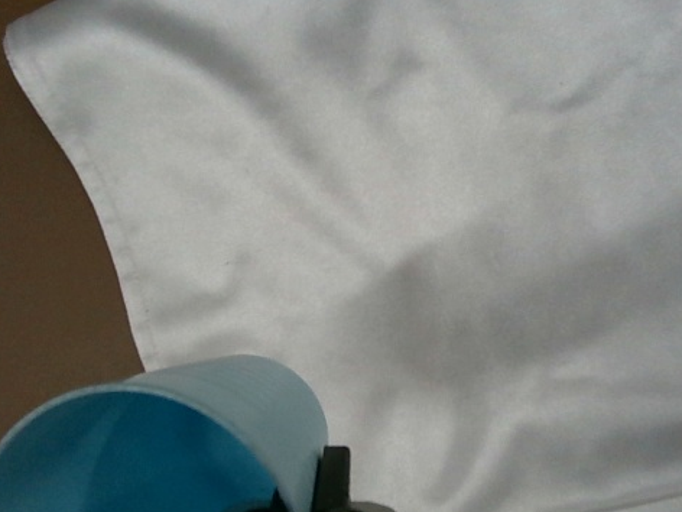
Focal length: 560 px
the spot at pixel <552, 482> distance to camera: 27 centimeters
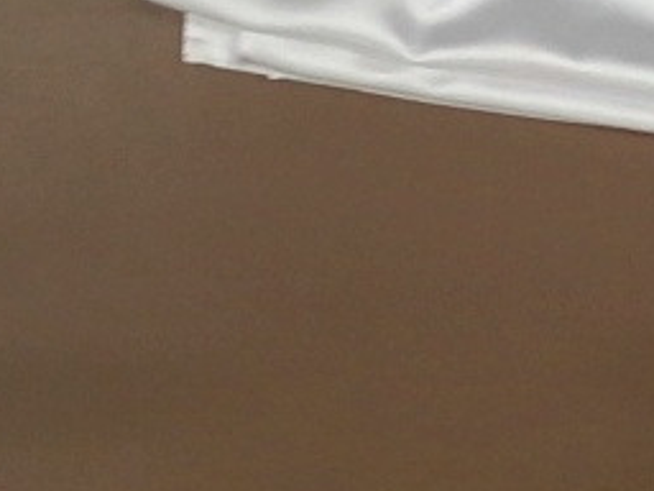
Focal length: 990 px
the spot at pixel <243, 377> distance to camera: 55 centimeters
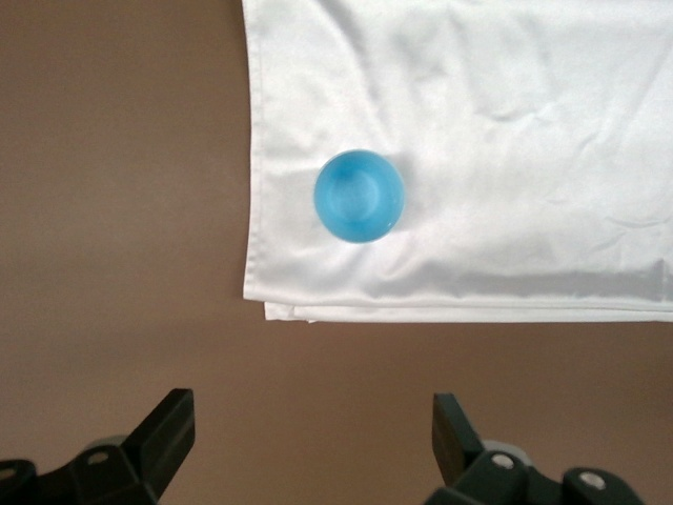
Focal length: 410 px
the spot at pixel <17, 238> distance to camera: 42 centimeters
